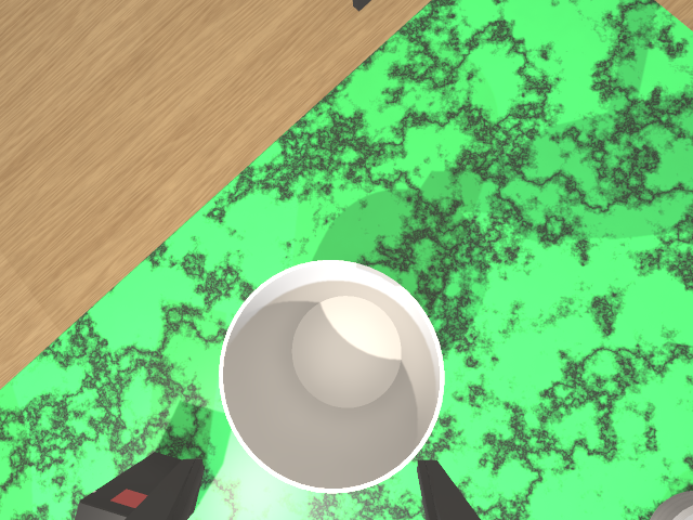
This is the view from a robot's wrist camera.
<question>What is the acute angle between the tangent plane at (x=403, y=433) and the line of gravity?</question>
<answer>about 5 degrees</answer>
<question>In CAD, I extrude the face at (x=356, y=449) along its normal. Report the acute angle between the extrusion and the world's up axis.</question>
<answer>about 82 degrees</answer>
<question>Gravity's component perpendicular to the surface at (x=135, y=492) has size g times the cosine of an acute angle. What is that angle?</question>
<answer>about 90 degrees</answer>
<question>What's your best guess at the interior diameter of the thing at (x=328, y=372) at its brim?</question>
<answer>about 0.133 metres</answer>
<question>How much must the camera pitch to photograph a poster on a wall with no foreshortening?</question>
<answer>about 82 degrees</answer>
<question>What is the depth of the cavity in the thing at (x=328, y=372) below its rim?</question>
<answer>about 0.110 metres</answer>
